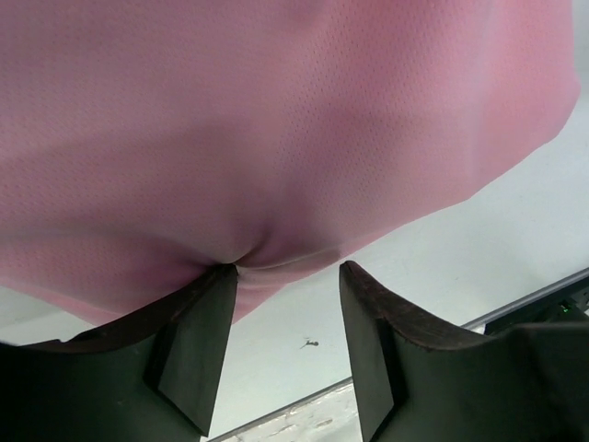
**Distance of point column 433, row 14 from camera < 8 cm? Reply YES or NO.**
NO.

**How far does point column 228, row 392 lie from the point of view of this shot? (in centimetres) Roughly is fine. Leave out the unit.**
22

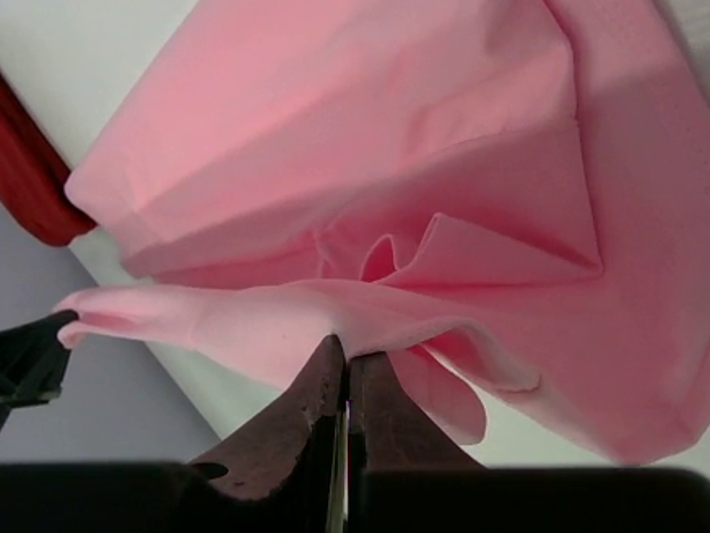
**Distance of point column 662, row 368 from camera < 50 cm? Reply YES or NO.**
YES.

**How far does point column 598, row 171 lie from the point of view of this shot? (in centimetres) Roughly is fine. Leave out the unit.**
20

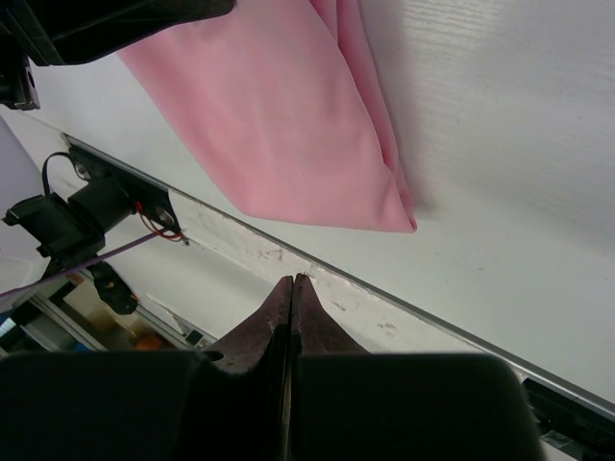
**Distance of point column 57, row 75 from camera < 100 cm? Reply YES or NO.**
YES.

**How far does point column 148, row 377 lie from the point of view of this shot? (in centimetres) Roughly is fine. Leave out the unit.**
3

